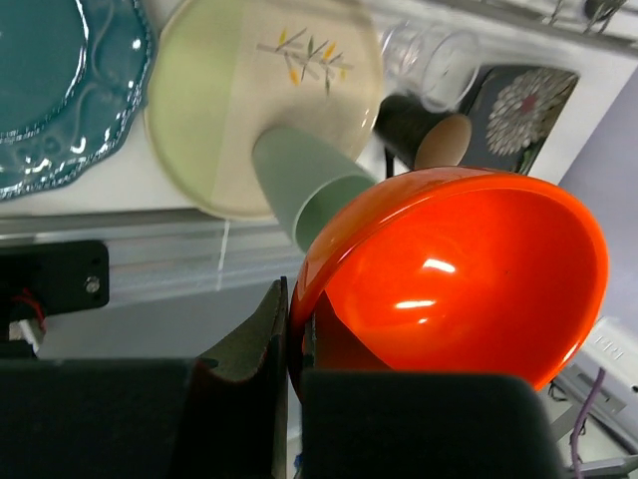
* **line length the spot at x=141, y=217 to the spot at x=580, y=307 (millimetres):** 312
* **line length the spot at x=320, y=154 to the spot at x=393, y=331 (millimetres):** 151
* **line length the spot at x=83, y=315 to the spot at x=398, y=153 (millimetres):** 330
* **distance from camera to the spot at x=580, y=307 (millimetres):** 142
